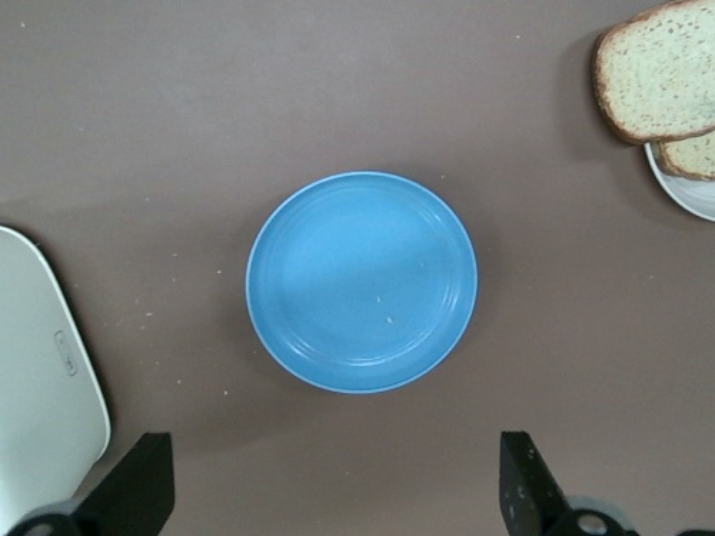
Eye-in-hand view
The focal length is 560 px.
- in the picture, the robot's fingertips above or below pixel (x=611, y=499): above
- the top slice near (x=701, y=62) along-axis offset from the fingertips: 29.5 cm
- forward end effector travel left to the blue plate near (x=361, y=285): 32.9 cm
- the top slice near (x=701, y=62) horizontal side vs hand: right
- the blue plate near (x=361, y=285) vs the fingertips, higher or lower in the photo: higher
